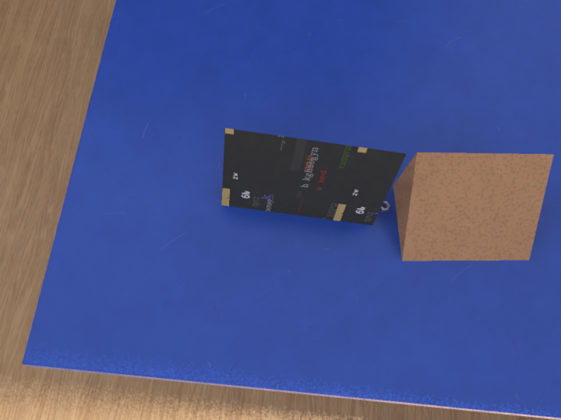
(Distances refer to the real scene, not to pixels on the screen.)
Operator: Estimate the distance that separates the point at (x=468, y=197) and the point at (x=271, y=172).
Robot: 196 millimeters
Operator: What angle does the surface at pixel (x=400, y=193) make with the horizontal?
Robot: 90°
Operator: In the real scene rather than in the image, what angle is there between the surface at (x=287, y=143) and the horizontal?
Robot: 77°
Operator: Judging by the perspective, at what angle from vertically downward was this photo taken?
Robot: 22°
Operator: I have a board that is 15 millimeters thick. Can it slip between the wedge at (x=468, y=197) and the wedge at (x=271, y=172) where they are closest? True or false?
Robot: true
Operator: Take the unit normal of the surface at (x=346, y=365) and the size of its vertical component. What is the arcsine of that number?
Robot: 90°
